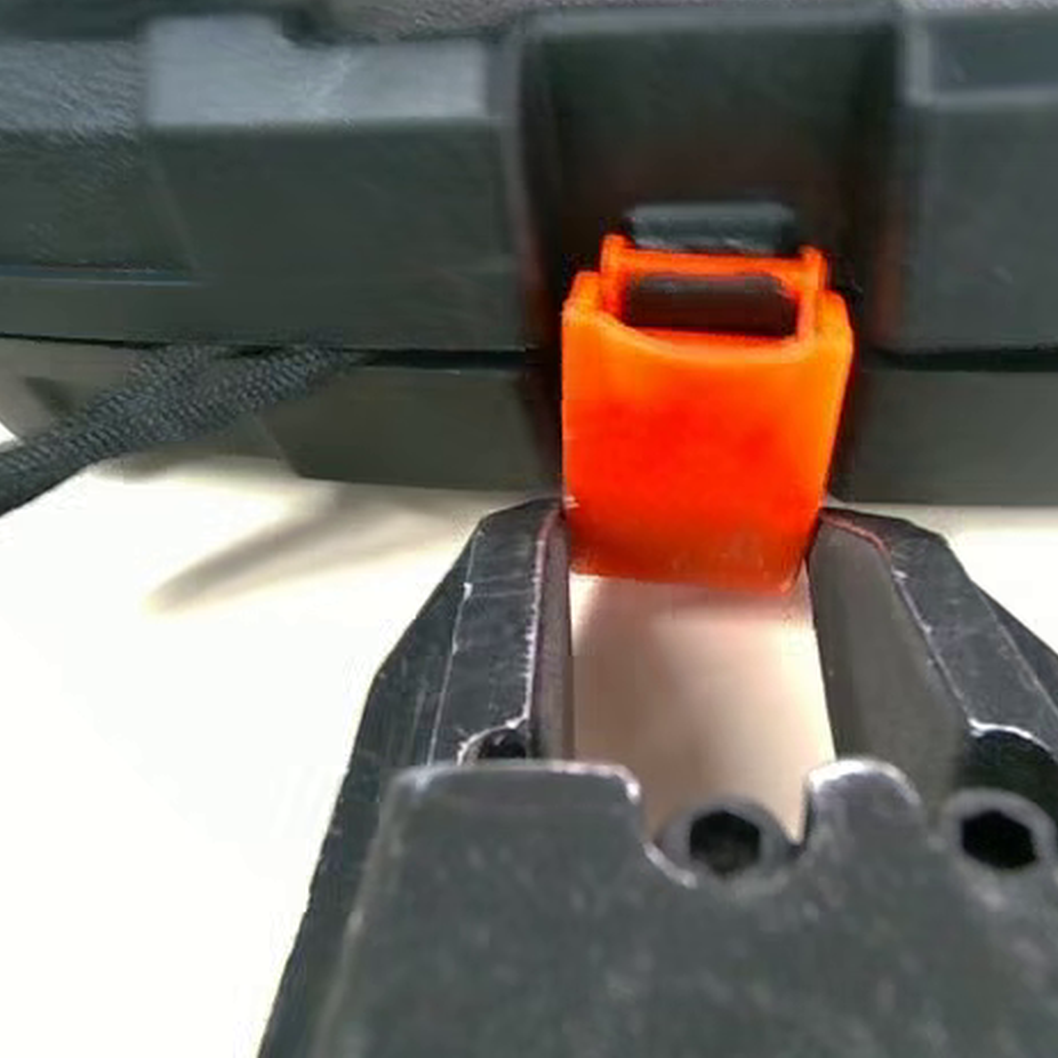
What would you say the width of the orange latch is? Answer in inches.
Around 1 inch, I'd say.

